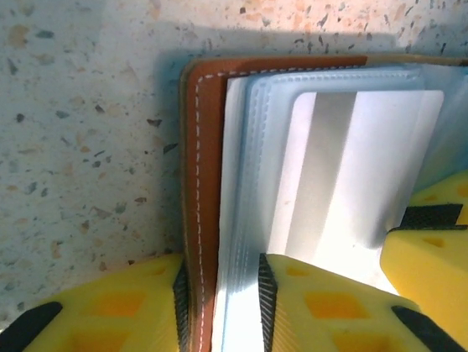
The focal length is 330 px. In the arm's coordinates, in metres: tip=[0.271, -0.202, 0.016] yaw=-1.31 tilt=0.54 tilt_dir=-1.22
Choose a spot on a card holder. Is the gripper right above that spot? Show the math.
Card holder: pixel (203, 202)
Spot straight below the gripper: (225, 270)
Gap right in the image ≈ -0.007 m
Gap up in the image ≈ 0.027 m
Image right, in the arm's axes = (cos(yaw), sin(yaw)) = (cos(-1.31), sin(-1.31)) = (0.258, -0.966)
Image up, in the arm's axes = (-sin(yaw), cos(yaw)) = (0.966, 0.258)
Move = gap right × image right + gap up × image up = -0.007 × (0.258, -0.966) + 0.027 × (0.966, 0.258) = (0.024, 0.014) m
New position = tip + move = (0.271, -0.202) + (0.024, 0.014) = (0.295, -0.188) m
Distance to move = √(0.024² + 0.014²) = 0.028 m
Lined up (within 0.02 m)? 0.028 ≥ 0.02, so no
